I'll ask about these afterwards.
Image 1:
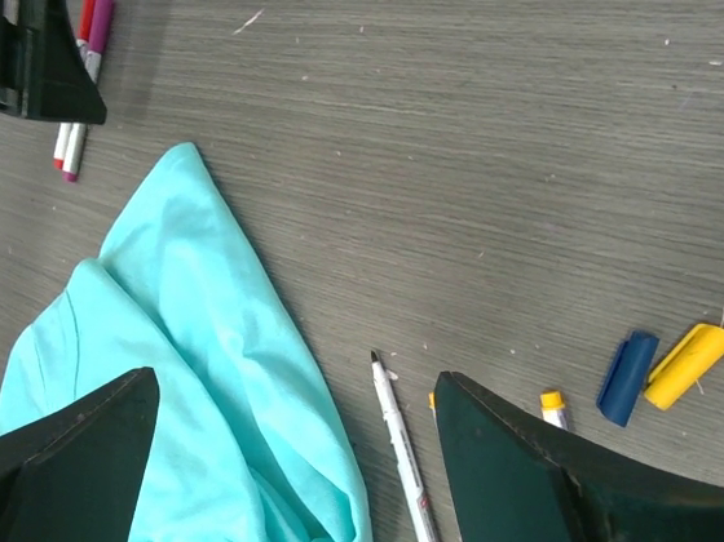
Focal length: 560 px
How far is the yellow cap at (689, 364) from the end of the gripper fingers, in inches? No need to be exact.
7
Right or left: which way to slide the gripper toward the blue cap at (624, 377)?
right
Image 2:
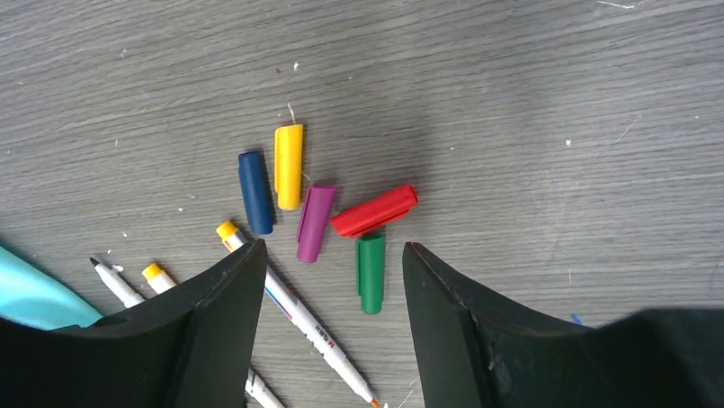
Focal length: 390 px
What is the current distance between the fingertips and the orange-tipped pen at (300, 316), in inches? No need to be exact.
3
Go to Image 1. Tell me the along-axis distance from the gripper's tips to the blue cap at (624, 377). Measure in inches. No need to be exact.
2
